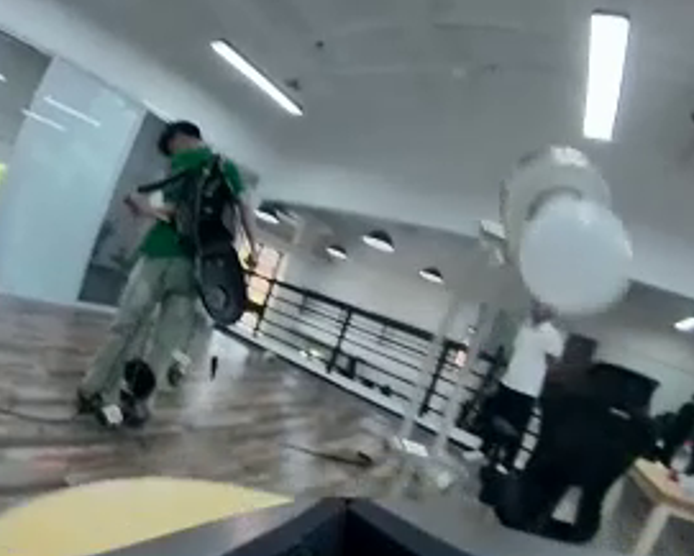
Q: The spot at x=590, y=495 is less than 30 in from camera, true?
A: nope
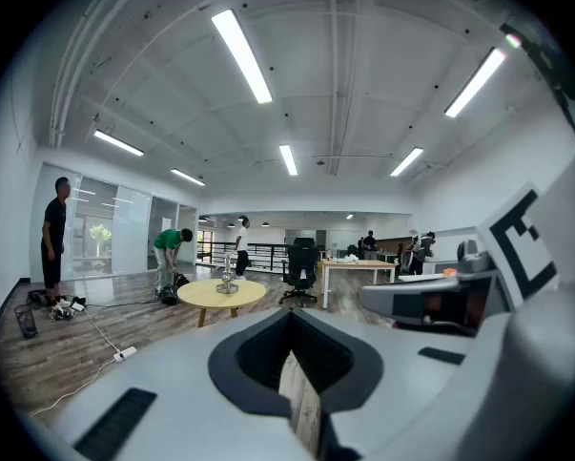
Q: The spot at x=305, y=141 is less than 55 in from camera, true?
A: nope
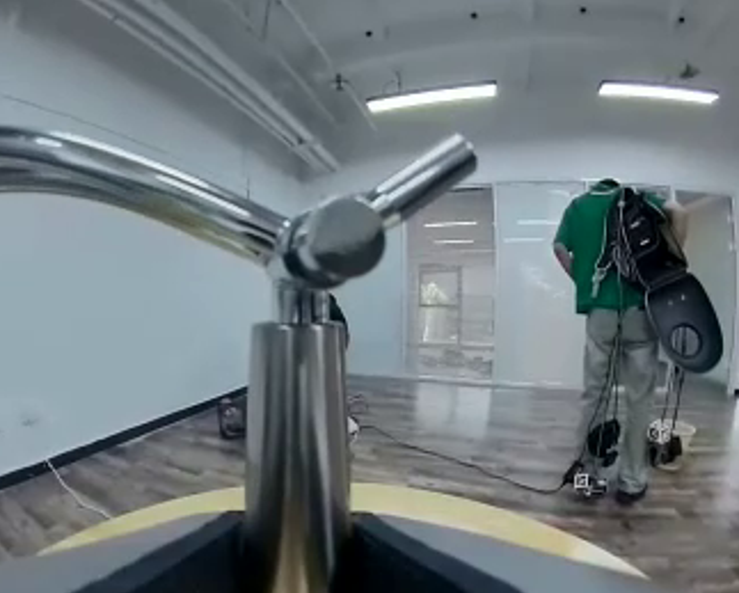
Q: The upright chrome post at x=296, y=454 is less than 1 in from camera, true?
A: nope
